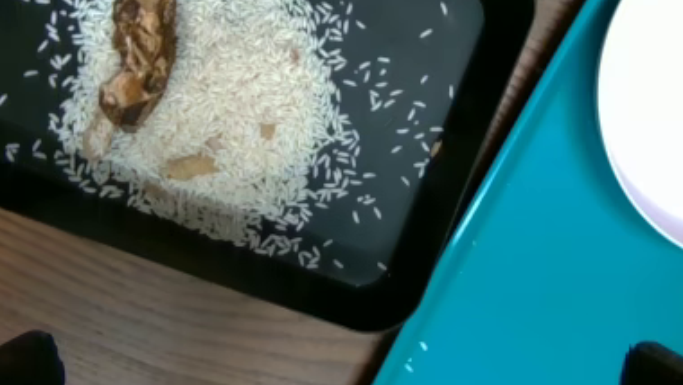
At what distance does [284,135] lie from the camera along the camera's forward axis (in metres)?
0.29

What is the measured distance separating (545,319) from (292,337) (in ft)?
0.46

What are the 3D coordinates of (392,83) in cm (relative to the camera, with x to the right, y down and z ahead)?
(2.6, -5.6, 29.7)

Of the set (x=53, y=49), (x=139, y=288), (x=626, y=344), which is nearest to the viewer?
(x=53, y=49)

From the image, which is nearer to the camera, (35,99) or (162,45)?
(162,45)

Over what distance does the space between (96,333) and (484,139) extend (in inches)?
8.69

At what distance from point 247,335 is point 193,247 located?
0.186ft

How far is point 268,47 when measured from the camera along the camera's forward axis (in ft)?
0.94

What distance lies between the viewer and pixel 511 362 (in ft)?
1.07

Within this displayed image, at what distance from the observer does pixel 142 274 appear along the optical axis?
0.30 m

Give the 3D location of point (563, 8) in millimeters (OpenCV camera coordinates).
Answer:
(116, -96, 299)

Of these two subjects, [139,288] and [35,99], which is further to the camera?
[139,288]

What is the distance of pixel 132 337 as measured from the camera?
310mm

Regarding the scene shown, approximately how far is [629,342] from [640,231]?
0.06 metres

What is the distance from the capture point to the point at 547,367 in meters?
0.33

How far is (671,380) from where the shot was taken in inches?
3.29

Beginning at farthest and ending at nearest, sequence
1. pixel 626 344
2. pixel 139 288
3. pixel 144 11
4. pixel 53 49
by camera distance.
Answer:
pixel 626 344 → pixel 139 288 → pixel 53 49 → pixel 144 11

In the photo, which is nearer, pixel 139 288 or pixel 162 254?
pixel 162 254

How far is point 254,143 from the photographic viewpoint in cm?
29.3

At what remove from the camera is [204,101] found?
0.29 metres

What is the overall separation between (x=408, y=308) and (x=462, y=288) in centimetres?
5.0

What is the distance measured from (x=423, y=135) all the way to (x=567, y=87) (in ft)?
0.26

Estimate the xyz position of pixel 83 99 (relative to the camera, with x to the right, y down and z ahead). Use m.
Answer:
(-0.127, -0.046, 0.284)
